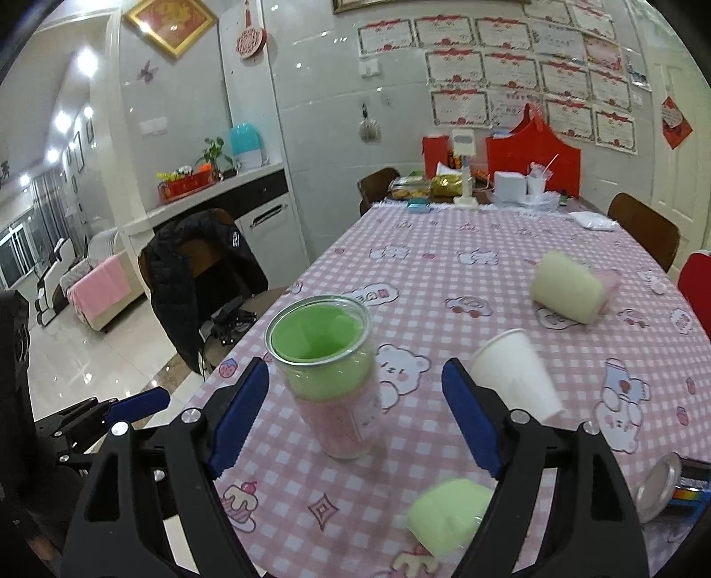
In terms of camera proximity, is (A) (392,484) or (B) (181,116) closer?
(A) (392,484)

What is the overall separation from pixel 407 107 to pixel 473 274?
1.035 meters

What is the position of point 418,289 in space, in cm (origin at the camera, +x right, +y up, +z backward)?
(10.1, 0.2, -42.0)

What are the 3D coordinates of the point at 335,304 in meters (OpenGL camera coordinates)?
(-0.013, -0.010, -0.189)

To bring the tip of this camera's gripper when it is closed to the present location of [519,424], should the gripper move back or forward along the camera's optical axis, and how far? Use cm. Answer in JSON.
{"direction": "back", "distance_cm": 6.3}

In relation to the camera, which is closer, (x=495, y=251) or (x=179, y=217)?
(x=495, y=251)

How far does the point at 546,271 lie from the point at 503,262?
157 mm

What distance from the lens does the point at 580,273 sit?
0.879 feet

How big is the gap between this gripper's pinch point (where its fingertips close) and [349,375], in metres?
0.032

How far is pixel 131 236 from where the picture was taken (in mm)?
862

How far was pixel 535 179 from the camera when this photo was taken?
2.316ft

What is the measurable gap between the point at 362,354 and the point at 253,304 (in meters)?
0.944

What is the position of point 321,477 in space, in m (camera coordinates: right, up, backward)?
(-0.027, -0.162, -0.197)

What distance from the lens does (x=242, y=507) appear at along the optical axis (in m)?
0.171

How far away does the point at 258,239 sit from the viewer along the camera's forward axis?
1331mm

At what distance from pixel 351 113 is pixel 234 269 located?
36.56 inches

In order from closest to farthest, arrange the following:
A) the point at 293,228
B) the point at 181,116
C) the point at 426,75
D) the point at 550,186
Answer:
the point at 550,186, the point at 426,75, the point at 181,116, the point at 293,228

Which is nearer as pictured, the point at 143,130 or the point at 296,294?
the point at 296,294

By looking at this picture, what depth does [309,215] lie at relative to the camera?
62.07 inches

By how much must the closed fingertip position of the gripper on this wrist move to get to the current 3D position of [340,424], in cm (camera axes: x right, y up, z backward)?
(-1.0, -5.6, -4.5)

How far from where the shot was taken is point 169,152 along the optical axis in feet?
3.370

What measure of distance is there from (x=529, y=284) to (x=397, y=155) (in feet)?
3.455

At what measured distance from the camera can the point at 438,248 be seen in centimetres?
52.9

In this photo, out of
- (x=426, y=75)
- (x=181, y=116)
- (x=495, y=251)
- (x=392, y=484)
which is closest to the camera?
(x=392, y=484)

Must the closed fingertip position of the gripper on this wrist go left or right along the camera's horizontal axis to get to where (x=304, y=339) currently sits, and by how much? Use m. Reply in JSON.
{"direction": "left", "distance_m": 0.034}

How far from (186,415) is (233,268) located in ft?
3.504

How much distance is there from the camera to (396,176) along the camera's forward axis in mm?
1081
